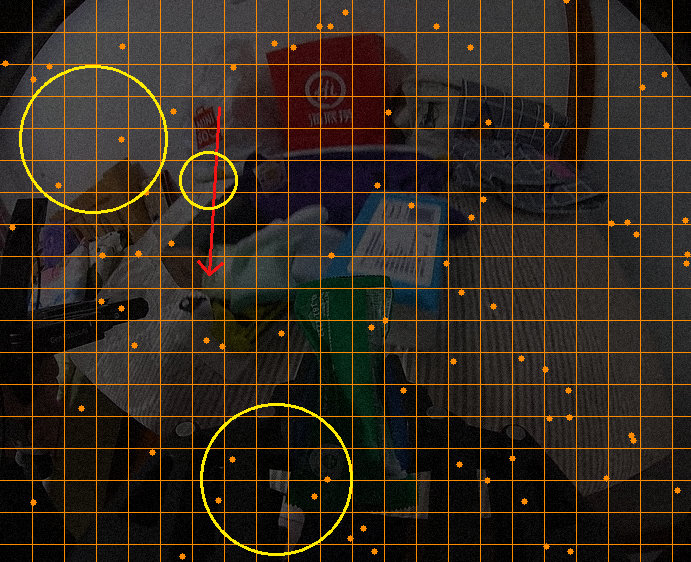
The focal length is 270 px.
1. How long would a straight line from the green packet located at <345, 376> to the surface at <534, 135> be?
57.2 cm
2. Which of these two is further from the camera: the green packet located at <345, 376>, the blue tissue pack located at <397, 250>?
the blue tissue pack
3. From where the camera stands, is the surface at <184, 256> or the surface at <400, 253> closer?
the surface at <400, 253>
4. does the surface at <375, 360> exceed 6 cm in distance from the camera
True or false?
true
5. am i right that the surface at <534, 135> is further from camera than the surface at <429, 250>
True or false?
true
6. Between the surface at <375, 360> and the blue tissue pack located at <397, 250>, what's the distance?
12.7 cm
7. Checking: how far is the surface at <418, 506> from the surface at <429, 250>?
19.8 cm
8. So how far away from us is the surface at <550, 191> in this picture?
31.6 cm
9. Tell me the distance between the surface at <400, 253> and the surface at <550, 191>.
32.7 cm
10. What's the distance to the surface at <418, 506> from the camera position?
13.7 cm
